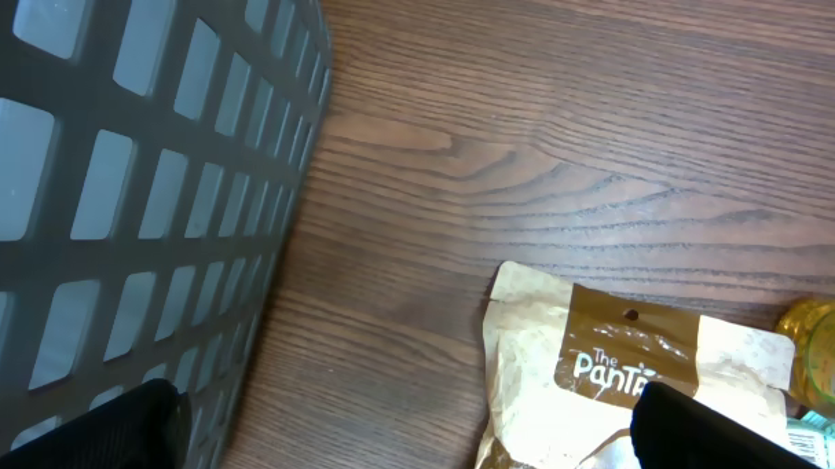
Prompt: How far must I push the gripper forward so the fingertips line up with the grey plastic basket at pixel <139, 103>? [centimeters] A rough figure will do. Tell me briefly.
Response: Roughly 6 centimetres.

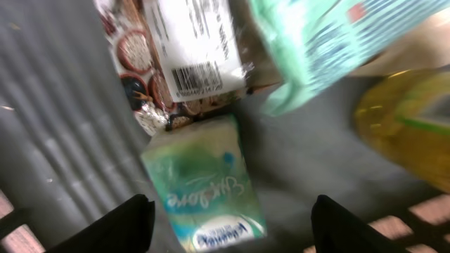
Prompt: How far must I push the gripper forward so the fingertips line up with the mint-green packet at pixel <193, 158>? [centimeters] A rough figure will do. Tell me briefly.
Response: Roughly 2 centimetres.

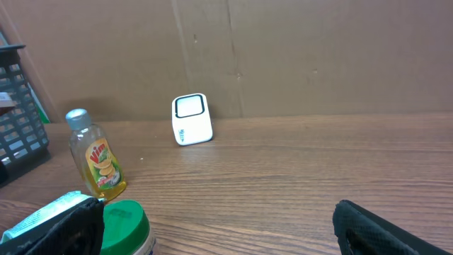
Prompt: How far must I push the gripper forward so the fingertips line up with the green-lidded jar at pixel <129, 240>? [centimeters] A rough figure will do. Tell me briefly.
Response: Roughly 9 centimetres.

